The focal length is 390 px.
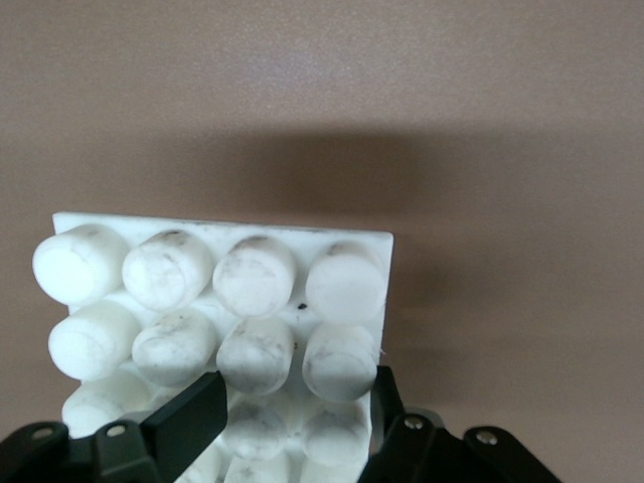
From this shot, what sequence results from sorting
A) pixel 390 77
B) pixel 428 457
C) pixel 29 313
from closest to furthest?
1. pixel 428 457
2. pixel 390 77
3. pixel 29 313

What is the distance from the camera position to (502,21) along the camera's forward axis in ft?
0.407

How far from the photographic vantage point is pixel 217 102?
0.136 meters

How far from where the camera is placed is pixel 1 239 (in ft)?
0.510

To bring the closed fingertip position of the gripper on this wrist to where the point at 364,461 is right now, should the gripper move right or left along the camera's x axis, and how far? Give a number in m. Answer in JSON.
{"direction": "right", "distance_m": 0.029}

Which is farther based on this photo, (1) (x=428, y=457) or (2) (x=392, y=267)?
(2) (x=392, y=267)

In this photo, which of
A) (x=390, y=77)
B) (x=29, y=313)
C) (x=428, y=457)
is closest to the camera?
(x=428, y=457)

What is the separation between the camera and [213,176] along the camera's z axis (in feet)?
0.471

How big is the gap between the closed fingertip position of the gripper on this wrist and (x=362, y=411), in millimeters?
30

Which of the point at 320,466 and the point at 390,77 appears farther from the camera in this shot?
the point at 320,466

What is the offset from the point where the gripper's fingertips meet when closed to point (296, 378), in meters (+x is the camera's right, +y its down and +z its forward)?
(-0.001, -0.001, 0.004)

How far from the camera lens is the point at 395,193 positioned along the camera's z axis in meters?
0.142

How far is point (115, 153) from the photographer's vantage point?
14.3cm

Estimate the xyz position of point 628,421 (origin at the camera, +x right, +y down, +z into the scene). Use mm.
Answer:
(131, 77, 166)

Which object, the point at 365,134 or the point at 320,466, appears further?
the point at 320,466

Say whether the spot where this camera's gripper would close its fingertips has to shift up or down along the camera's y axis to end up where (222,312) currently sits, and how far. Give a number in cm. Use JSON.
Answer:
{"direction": "up", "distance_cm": 3.1}

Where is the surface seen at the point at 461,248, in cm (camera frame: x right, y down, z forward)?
(5.2, 0.2, 14.7)

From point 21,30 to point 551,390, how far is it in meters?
0.243

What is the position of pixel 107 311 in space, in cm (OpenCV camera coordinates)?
(-8.9, 2.8, 15.9)

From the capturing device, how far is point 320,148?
0.455 ft

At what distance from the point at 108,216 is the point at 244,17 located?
3.49 inches

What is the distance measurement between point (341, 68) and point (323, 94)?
0.010 meters

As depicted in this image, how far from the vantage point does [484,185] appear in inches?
5.50

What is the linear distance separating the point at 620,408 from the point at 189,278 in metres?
0.187

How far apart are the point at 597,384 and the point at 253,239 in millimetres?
154

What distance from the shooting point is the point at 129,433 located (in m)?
0.101

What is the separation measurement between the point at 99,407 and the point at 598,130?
214mm
